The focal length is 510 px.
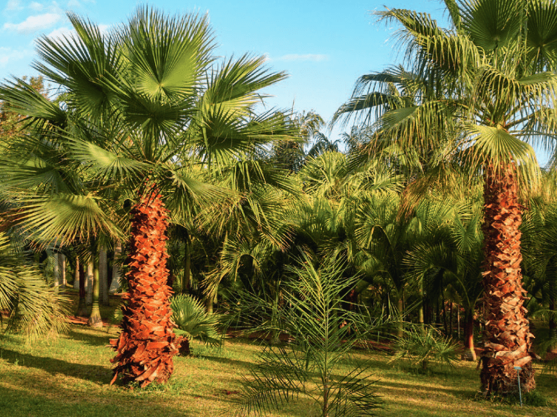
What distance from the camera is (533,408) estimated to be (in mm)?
8311

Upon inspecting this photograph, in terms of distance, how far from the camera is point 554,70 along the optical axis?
8470mm

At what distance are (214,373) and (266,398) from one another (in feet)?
18.1

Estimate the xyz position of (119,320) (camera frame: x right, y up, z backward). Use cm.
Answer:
(-457, -323, -1458)

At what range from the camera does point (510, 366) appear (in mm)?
8582

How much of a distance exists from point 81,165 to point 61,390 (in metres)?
3.69

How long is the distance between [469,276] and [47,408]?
10.2 meters

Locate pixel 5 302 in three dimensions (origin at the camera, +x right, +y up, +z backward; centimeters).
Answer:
(-407, -140, -755)

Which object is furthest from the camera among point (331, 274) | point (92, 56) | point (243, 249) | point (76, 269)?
point (76, 269)

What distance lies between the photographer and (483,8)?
26.7ft

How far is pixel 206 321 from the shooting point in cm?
1029

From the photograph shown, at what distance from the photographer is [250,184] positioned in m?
8.09

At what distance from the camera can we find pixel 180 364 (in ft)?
37.0

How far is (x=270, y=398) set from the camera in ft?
16.6

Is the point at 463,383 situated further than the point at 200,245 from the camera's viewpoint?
No

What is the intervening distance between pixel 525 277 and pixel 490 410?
7.94 metres

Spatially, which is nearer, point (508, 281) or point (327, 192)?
point (508, 281)

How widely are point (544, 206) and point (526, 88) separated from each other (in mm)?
6095

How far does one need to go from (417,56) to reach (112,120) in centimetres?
511

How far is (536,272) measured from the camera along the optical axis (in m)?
13.5

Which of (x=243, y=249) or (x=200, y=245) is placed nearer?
(x=243, y=249)

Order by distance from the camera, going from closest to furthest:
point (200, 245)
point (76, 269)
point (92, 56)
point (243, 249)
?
point (92, 56)
point (243, 249)
point (200, 245)
point (76, 269)

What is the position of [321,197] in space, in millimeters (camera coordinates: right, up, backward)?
(1258, 311, -14756)
